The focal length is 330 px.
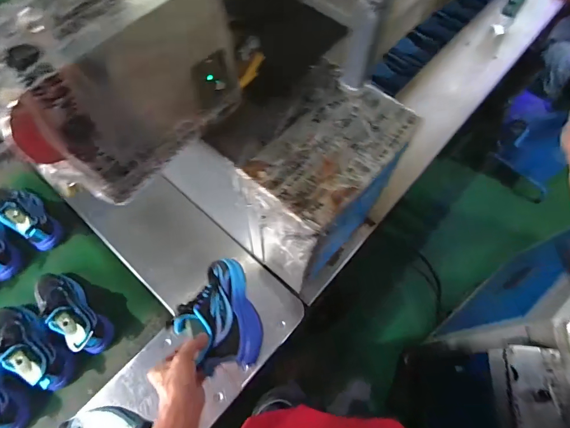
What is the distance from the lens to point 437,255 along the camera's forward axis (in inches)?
58.12

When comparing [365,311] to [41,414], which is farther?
[365,311]

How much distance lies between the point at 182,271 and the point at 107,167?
2.063 feet

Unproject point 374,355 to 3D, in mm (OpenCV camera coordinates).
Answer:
(413, 653, 1512)

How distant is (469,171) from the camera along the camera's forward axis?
1169 mm

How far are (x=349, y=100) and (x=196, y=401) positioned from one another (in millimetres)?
541

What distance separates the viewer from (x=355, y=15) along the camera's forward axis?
478mm

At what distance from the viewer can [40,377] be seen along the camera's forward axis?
2.261ft

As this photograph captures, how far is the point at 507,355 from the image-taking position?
27.13 inches

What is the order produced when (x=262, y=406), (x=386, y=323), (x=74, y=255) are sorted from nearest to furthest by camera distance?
(x=262, y=406) → (x=74, y=255) → (x=386, y=323)

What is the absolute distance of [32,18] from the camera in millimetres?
317

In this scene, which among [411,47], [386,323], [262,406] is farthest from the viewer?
[386,323]

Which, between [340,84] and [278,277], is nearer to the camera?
[340,84]

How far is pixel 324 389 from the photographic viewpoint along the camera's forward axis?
1.48 metres

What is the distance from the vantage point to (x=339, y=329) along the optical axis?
60.89 inches

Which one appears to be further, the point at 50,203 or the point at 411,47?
the point at 411,47

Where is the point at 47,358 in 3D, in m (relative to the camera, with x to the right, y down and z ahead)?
(-0.527, 0.321, 0.728)

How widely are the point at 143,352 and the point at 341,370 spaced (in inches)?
39.57

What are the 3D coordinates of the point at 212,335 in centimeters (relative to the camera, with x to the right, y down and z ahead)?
(-11.7, 19.7, 52.9)

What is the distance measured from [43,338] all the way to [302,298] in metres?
0.62

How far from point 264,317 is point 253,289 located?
0.249ft

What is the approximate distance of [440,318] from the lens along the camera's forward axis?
1556 millimetres

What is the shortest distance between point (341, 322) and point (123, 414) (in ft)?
3.40
